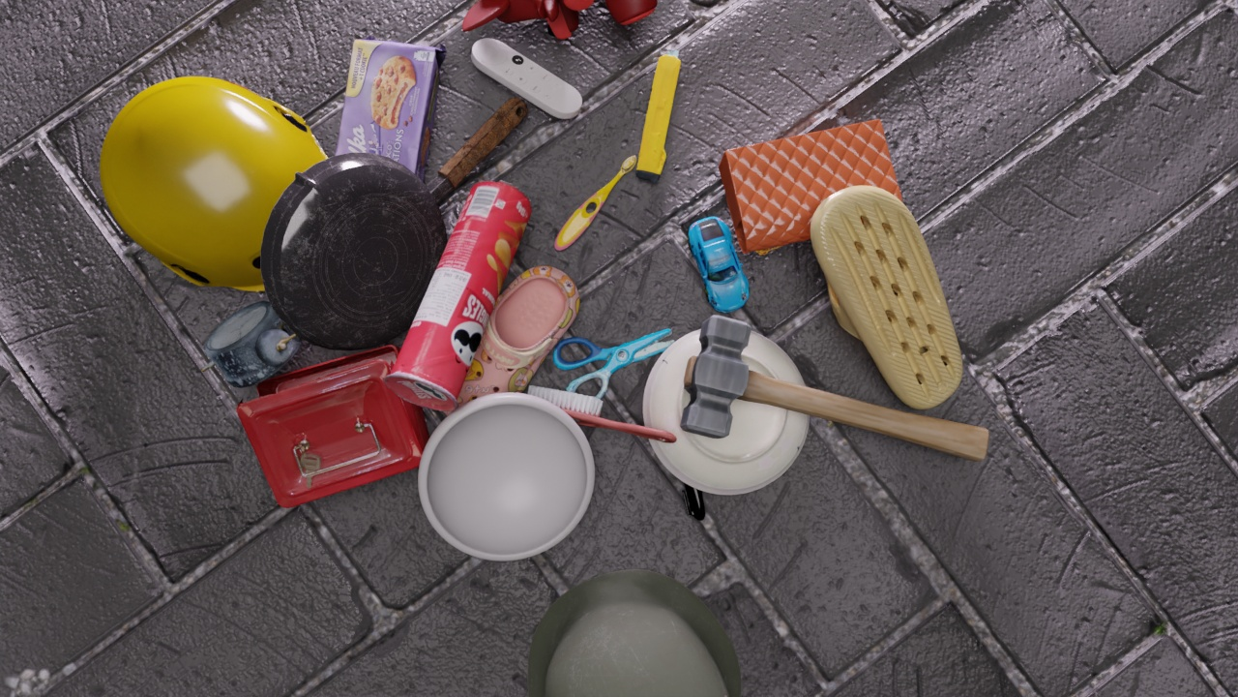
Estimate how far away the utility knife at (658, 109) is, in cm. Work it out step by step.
Edge pixels: (672, 51), (647, 181)
Actual span parallel to the image plane ≈ 14.6 cm
Span in the image = √((672 − 647)² + (181 − 51)²) = 132 px
Focal length ≈ 890 px
Depth = focal length × actual span / span in the image = 890 × 14.6 / 132 = 98.4 cm
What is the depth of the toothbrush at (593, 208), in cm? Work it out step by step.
Edge pixels: (632, 156), (556, 250)
Actual span parallel to the image plane ≈ 13.3 cm
Span in the image = √((632 − 556)² + (250 − 156)²) = 121 px
Depth = focal length × actual span / span in the image = 890 × 13.3 / 121 = 97.8 cm
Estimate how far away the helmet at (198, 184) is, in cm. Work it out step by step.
Edge pixels: (107, 129), (273, 209)
Actual span parallel to the image plane ≈ 18.3 cm
Span in the image = √((273 − 107)² + (209 − 129)²) = 184 px
Depth = focal length × actual span / span in the image = 890 × 18.3 / 184 = 88.5 cm
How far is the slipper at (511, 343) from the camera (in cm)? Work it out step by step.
Edge pixels: (555, 267), (461, 404)
Actual span parallel to the image plane ≈ 17.4 cm
Span in the image = √((555 − 461)² + (404 − 267)²) = 166 px
Depth = focal length × actual span / span in the image = 890 × 17.4 / 166 = 93.3 cm
